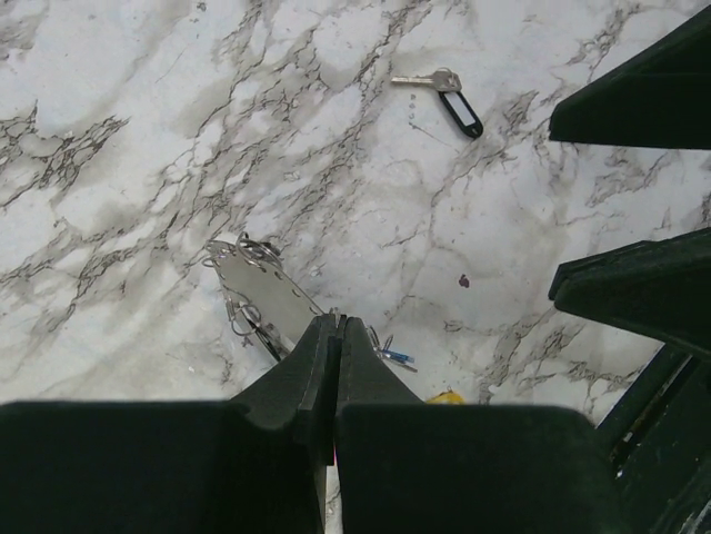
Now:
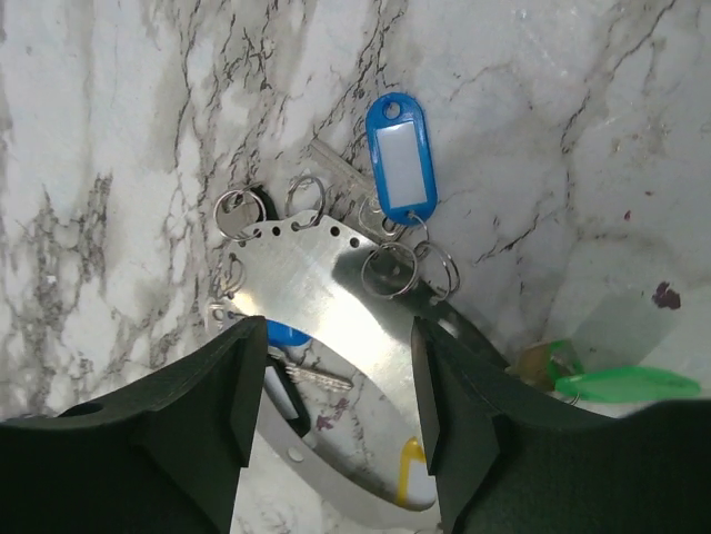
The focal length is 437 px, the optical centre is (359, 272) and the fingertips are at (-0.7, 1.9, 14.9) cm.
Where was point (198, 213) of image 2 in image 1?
[201, 170]
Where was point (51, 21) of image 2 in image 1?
[128, 15]
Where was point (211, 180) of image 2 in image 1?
[223, 154]
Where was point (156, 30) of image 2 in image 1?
[220, 61]
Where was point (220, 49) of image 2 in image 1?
[263, 90]
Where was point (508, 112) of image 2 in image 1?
[411, 181]
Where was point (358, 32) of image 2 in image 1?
[349, 119]
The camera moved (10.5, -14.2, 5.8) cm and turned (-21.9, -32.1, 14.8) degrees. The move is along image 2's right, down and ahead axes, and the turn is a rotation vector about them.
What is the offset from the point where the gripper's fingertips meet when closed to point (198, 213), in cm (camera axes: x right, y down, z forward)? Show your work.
Match in image 1: (201, 170)
Lens distortion: small
Without the rotation = (201, 170) rotated by (21.9, 32.1, -14.8) degrees = (402, -4)
Disparity in y = -4 − 213 = -217 px
Pixels from centre = -4 − 272 = -276 px
Depth = (focal length × move down − pixels from centre × move ahead) / disparity = (437 × (-14.2) − (-276) × 5.8) / (-217) = (-6205.4 − (-1600.8)) / (-217) = -4604.6 / (-217) = 21.2 cm
Right of the camera = (x − centre x) × depth / focal length = (198 − 359) × 21.2 / 437 = -7.8 cm
Down from the camera = (y − centre y) × depth / focal length = (213 − 272) × 21.2 / 437 = -2.9 cm
From the fingertips = (right, down, depth) − fingertips = (-7.8, -2.9, 21.2) − (-0.7, 1.9, 14.9) = (-7.1, -4.8, 6.3) cm
If I closed now, would that point be between the fingertips? no
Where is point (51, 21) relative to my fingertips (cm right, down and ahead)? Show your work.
Match in image 1: (128, 15)
Lens distortion: small
Without the rotation = (128, 15) rotated by (21.9, 32.1, -14.8) degrees = (279, -148)
Disparity in x = 279 − 51 = 228 px
Pixels from centre = 279 − 359 = -80 px
Depth = (focal length × move right − pixels from centre × move ahead) / disparity = (437 × 10.5 − (-80) × 5.8) / 228 = (4588.5 − (-464)) / 228 = 5052.5 / 228 = 22.2 cm
Right of the camera ≈ -15.9 cm
Down from the camera ≈ -12.9 cm
From the fingertips = (right, down, depth) − fingertips = (-15.9, -12.9, 22.2) − (-0.7, 1.9, 14.9) = (-15.2, -14.8, 7.3) cm
If I closed now, would that point be between the fingertips? no
